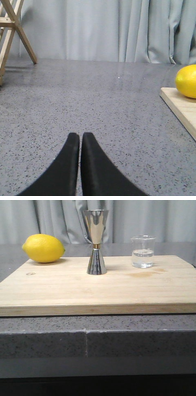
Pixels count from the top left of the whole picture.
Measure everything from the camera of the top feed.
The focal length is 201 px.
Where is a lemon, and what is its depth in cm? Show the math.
Pixel: (194, 81)
Opposite edges: (193, 64), (193, 98)
Span in the image = 98 - 64 = 34 px
Actual span ≈ 6.1 cm
Depth = focal length × actual span / span in the image = 201 × 6.1 / 34 = 36.1 cm
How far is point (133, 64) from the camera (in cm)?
71.5
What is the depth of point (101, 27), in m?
0.713
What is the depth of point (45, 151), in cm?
25.3
